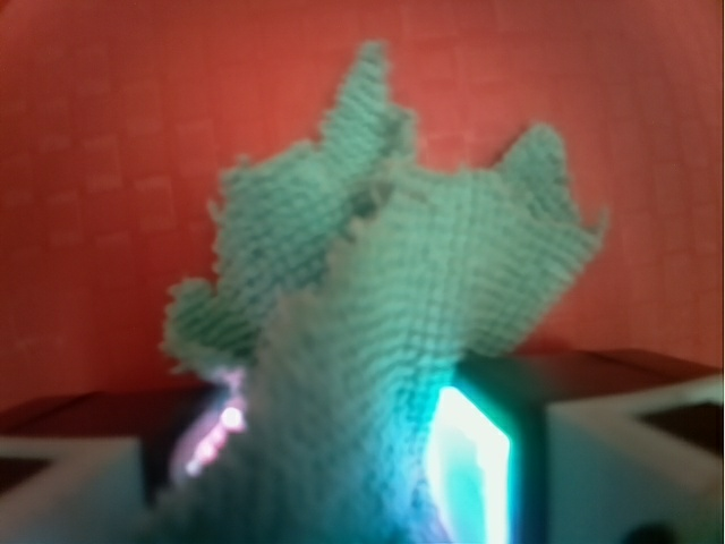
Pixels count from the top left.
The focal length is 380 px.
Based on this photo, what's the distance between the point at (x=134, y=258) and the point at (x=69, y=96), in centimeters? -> Approx. 3.2 centimeters.
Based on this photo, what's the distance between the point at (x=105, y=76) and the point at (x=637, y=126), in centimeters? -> Approx. 9.8 centimeters.
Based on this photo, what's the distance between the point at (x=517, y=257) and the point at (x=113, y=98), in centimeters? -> Approx. 7.5 centimeters.
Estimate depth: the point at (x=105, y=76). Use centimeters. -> Approx. 6.2 centimeters.
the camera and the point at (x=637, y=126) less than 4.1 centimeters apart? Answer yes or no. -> No.
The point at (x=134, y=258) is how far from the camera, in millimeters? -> Approx. 63 millimeters.
